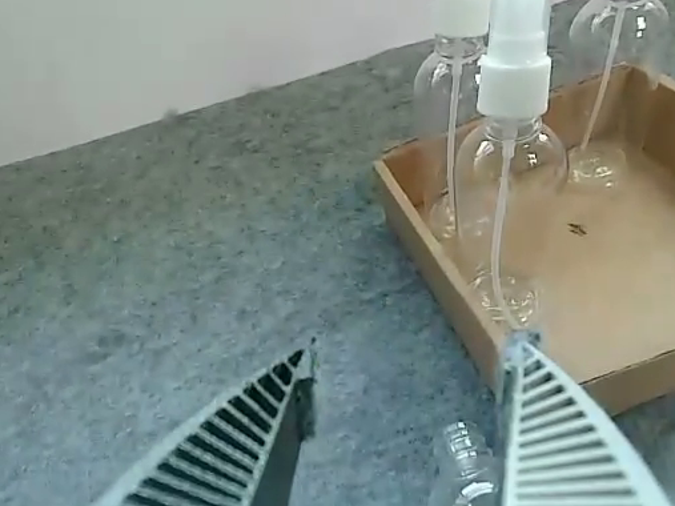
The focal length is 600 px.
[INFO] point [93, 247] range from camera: 35.9 centimeters
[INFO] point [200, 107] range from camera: 44.5 centimeters
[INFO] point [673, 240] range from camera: 28.8 centimeters
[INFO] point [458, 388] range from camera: 25.6 centimeters
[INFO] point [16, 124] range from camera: 42.3 centimeters
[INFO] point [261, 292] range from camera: 31.2 centimeters
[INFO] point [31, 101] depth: 41.6 centimeters
